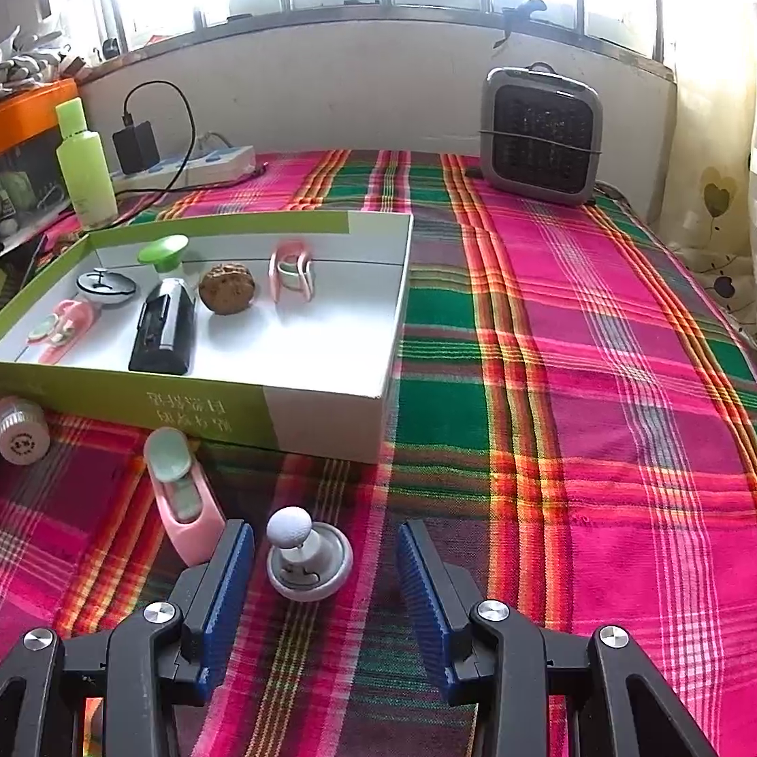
Kindly provide the distance between the grey heater located at (x=541, y=131) and the green-walled white box located at (x=295, y=374).
Options: 33.1 cm | 14.6 cm | 49.9 cm | 21.9 cm
33.1 cm
Let's figure out how wide the walnut is.
Options: 6.3 cm | 3.0 cm
3.0 cm
Between the grey heater and the green-walled white box located at (x=295, y=374), which is nearer the lens?
Options: the grey heater | the green-walled white box
the green-walled white box
How far away does the small white ridged wheel located at (x=23, y=429) sit from the point where this was shot?
Options: 15.6 cm | 7.6 cm
15.6 cm
Depth to the walnut, please.
Options: 39.4 cm | 76.1 cm | 10.6 cm | 20.4 cm
20.4 cm
